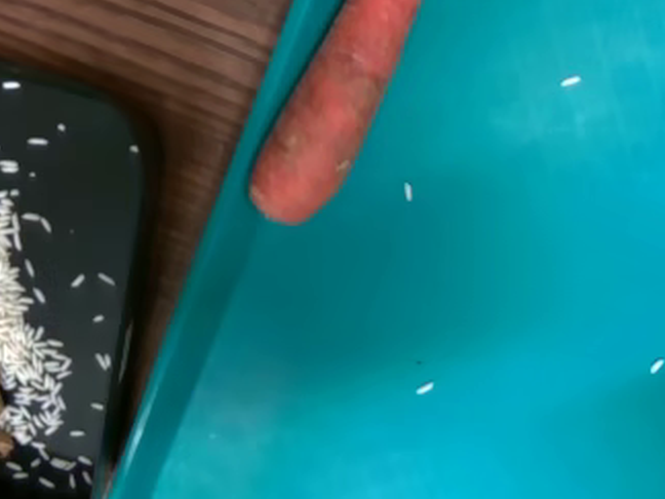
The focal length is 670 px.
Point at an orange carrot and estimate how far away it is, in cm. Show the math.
Position in the image: (315, 142)
Opposite edges: (318, 51), (384, 88)
Size in the image = √((384 − 318)² + (88 − 51)²) = 76 px
Physical size ≈ 2.3 cm
Distance = focal length × physical size / size in the image = 670 × 2.3 / 76 = 20.3 cm
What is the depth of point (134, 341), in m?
0.265
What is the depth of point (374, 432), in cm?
26.2
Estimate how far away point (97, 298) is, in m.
0.256
